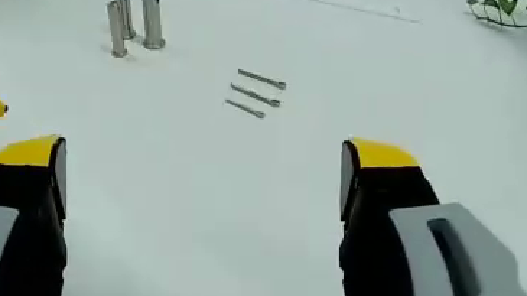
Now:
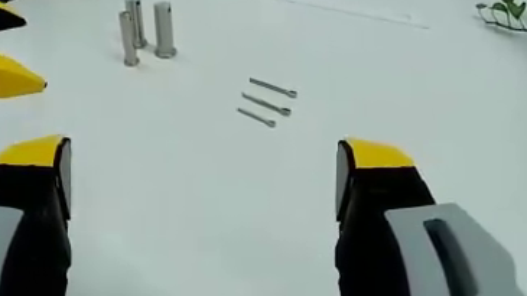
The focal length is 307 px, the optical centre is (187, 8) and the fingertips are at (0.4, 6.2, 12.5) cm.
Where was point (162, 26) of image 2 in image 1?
[150, 17]
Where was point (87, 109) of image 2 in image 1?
[76, 102]
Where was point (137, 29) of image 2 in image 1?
[126, 20]
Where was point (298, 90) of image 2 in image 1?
[287, 81]
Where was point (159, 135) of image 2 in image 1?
[147, 127]
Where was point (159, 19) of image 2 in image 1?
[148, 10]
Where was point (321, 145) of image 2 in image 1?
[312, 137]
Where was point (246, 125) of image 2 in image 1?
[235, 117]
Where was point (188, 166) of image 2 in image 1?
[177, 159]
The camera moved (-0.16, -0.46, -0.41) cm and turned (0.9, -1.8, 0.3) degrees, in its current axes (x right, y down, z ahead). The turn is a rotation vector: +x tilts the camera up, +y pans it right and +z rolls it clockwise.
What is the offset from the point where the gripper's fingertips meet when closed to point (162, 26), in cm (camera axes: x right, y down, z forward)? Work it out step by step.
In image 1: (150, 17)
Lens distortion: small
With the camera's turn undone = (150, 17) rotated by (-0.9, 1.8, -0.3) degrees = (160, 22)
Disparity in y = 22 - 26 = -4 px, too small to triangulate
Depth by eye ≈ 34.6 cm
Right of the camera = (x - centre x) · depth / focal length = (162 - 187) · 34.6 / 307 = -2.8 cm
Down from the camera = (y - centre y) · depth / focal length = (26 - 8) · 34.6 / 307 = 2.0 cm
Offset = (right, down, depth) - fingertips = (-2.8, 2.0, 34.6) - (0.4, 6.2, 12.5) = (-3.2, -4.2, 22.1) cm
If I closed now, would that point be between the fingertips? no
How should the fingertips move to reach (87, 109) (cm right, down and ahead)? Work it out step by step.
In image 1: (76, 102)
Lens distortion: too large to triangulate
Depth by eye ≈ 26.9 cm
Right of the camera ≈ -9.5 cm
Down from the camera ≈ 9.5 cm
Offset = (right, down, depth) - fingertips = (-9.5, 9.5, 26.9) - (0.4, 6.2, 12.5) = (-9.9, 3.3, 14.4) cm
If I closed now, would that point be between the fingertips? no
